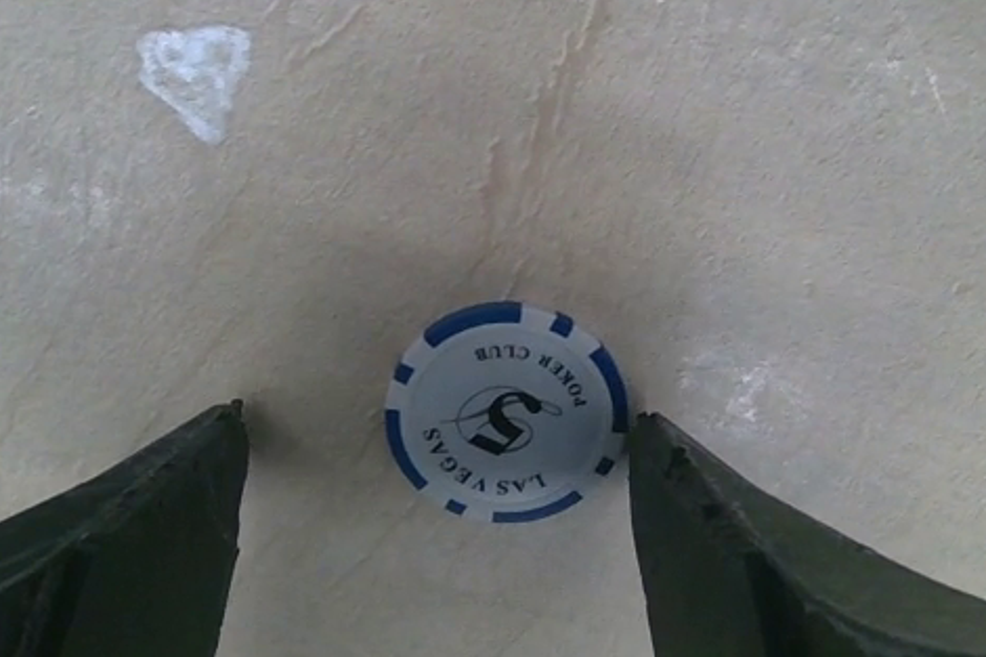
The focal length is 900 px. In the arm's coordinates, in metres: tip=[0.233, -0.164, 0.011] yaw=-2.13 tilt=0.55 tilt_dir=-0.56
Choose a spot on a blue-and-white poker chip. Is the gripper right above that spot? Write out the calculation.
Blue-and-white poker chip: at (506, 395)
Going straight down, the gripper lands at: (437, 428)
Error right in the picture ≈ 0.012 m
Error up in the picture ≈ 0.006 m
Picture right, in the arm's axes = (cos(yaw), sin(yaw)) = (cos(-2.13), sin(-2.13)) = (-0.531, -0.848)
Picture up, in the arm's axes = (-sin(yaw), cos(yaw)) = (0.848, -0.531)
Move = error right × picture right + error up × picture up = 0.012 × (-0.531, -0.848) + 0.006 × (0.848, -0.531) = (-0.001, -0.013) m
New position = tip + move = (0.233, -0.164) + (-0.001, -0.013) = (0.232, -0.177) m
Distance to move = √((-0.001)² + (-0.013)²) = 0.013 m
Lined up (within 0.02 m)? 0.013 < 0.02, so yes
